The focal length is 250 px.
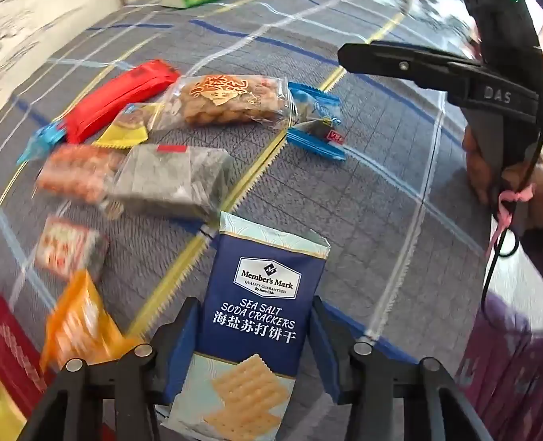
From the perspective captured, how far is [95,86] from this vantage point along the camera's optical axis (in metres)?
0.179

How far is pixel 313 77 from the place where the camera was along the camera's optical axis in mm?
202

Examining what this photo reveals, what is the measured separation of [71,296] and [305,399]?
133mm

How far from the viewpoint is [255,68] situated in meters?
0.203

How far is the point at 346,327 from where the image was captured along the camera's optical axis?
88 mm

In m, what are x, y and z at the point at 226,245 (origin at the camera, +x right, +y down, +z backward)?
(-0.019, 0.010, -0.104)

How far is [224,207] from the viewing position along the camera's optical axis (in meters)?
0.136

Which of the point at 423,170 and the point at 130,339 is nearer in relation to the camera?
the point at 130,339

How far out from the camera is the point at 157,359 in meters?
0.067

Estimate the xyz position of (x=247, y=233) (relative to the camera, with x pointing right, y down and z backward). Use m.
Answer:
(-0.010, 0.006, -0.105)

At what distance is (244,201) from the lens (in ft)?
0.455

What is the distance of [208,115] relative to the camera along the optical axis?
14.4 cm

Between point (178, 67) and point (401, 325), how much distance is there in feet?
0.920

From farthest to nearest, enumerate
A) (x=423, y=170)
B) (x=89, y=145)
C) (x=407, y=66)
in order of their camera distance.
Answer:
(x=423, y=170)
(x=89, y=145)
(x=407, y=66)

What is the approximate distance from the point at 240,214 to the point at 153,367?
9.1 cm

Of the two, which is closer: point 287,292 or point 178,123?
point 287,292

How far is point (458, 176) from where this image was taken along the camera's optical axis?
0.174 m

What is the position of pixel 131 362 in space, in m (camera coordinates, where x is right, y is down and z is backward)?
(-0.045, 0.046, -0.061)

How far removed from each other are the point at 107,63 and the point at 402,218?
1.136ft

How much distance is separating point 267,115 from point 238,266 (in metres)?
0.104

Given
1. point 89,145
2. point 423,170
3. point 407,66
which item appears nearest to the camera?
point 407,66

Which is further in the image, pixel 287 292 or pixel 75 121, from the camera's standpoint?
pixel 75 121

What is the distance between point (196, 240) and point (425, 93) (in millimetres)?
280
